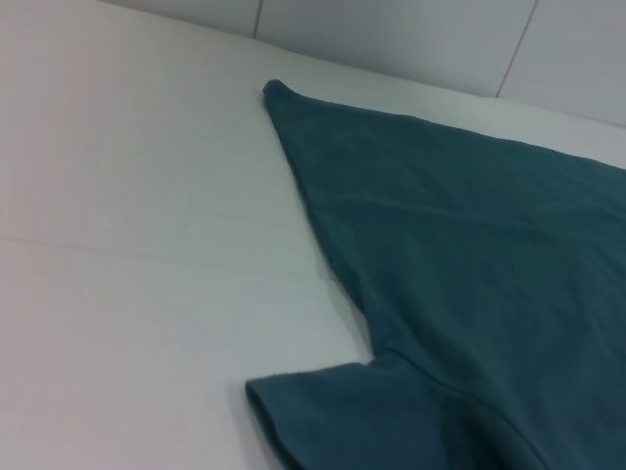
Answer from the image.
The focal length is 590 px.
Give the depth of the surface at (36,295) relative to the camera. Use a full sentence.
Measured from the camera, the surface at (36,295) is 0.274 m away.

I want to know how far the surface at (437,443) is from the camera. Use a full sentence.
Seen from the camera, the surface at (437,443) lies at a depth of 0.260 m.

quick q: the surface at (383,363) under 0.2 m from the cam? (yes/no)
No

Is the surface at (139,91) more than 0.38 m from where the picture was taken? (yes/no)
Yes

Is the surface at (469,374) further away from the camera than the surface at (295,121)? (yes/no)
No

Looking at this photo, what's the depth of the surface at (441,325)? Use a full sentence.
The distance from the camera to the surface at (441,325) is 0.331 m.

